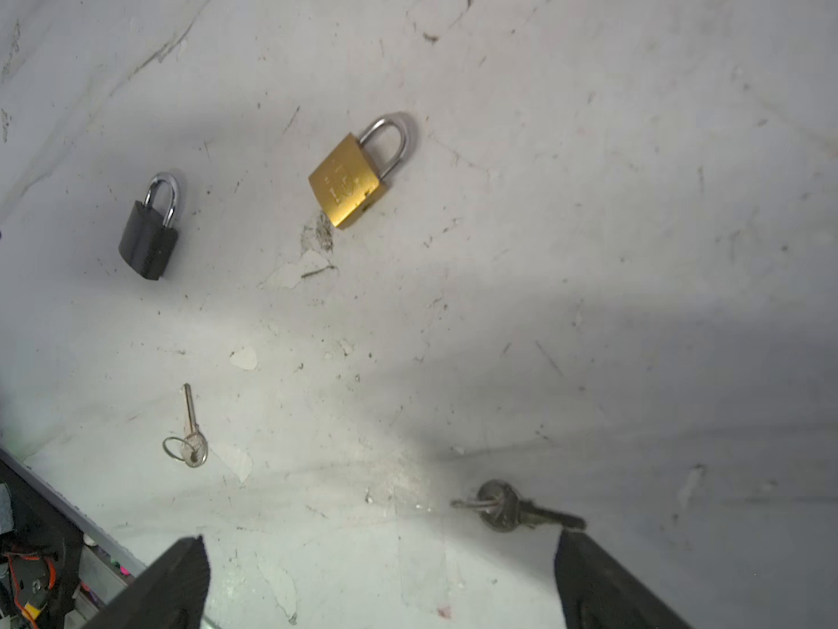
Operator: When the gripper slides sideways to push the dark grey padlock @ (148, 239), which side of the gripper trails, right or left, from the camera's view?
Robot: right
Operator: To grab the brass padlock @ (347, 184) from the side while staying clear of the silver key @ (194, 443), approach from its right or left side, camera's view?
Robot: right
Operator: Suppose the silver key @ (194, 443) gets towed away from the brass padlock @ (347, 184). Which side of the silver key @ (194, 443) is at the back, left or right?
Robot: right
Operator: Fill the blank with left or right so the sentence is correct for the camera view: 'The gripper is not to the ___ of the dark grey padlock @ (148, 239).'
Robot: left
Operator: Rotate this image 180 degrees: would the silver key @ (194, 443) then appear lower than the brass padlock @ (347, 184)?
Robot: no
